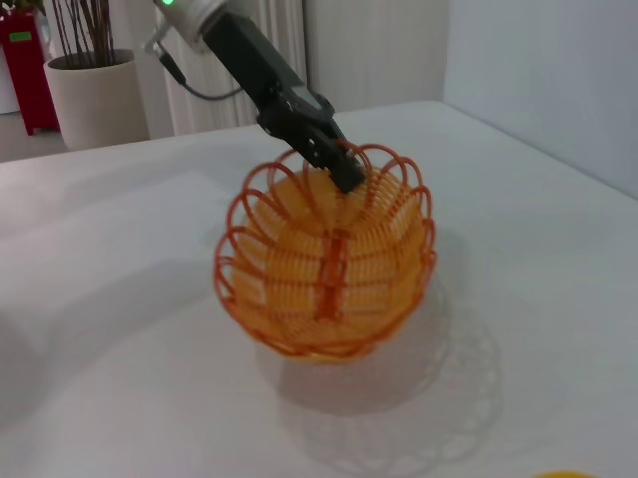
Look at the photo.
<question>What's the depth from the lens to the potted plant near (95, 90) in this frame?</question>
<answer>Estimated at 192.6 cm.</answer>
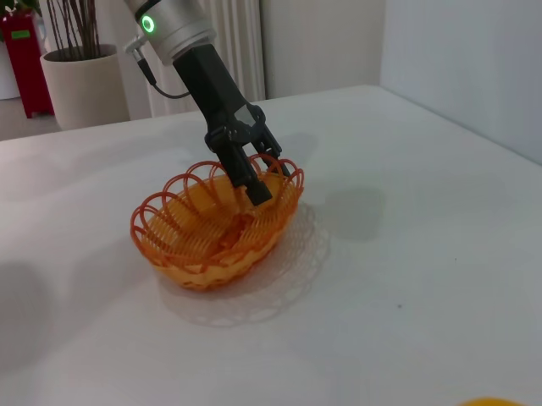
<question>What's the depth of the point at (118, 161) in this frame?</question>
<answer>Estimated at 61.1 cm.</answer>
